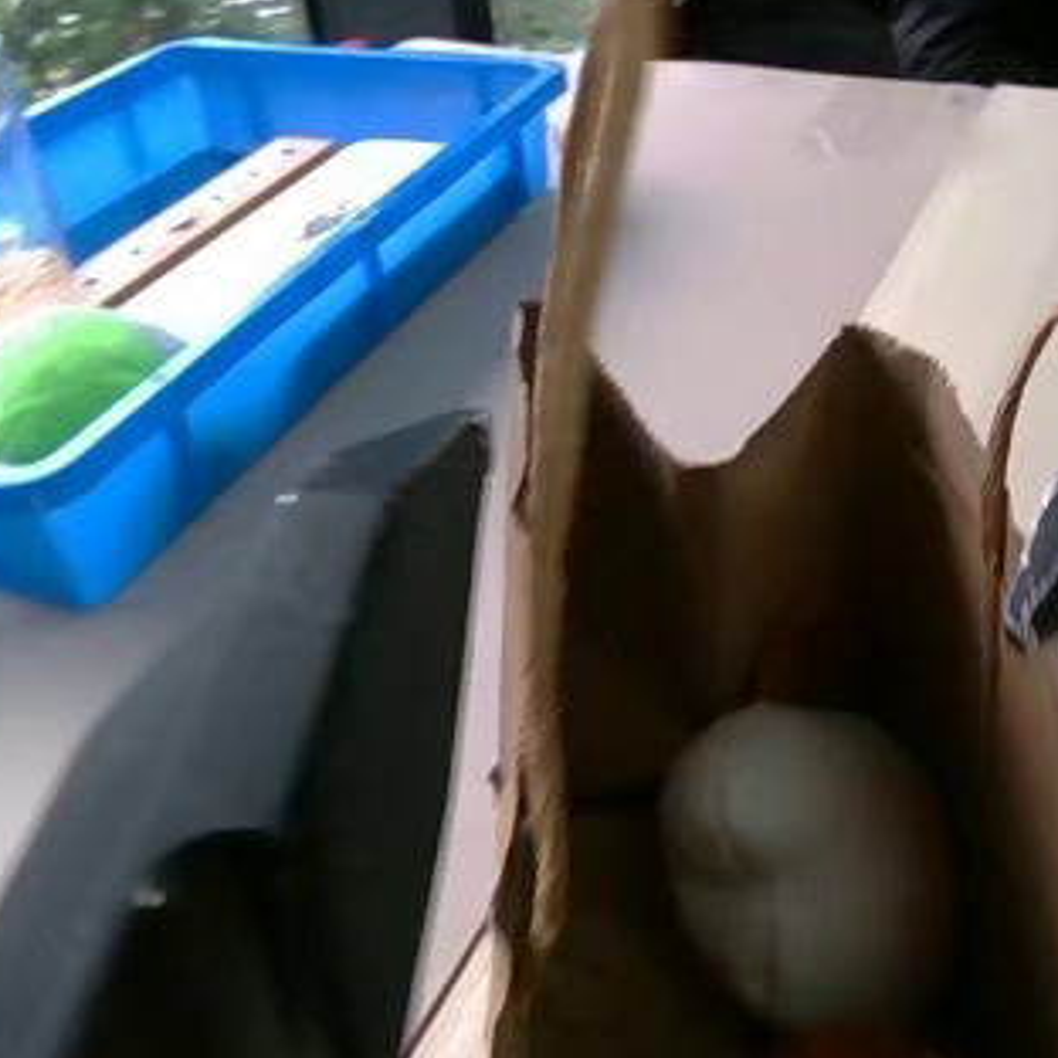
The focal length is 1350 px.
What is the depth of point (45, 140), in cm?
61.5
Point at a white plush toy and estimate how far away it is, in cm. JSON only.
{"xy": [805, 859], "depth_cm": 22.9}
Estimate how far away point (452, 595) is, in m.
0.09
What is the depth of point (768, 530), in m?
0.25
